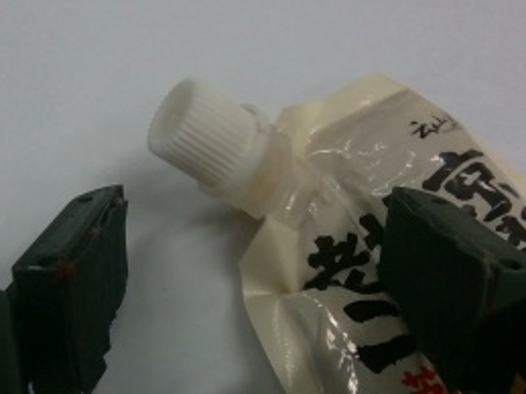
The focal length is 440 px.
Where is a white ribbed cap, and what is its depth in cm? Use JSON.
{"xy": [208, 133], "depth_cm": 8.4}
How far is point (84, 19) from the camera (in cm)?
14.5
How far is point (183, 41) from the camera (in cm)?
14.2
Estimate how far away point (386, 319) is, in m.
0.084
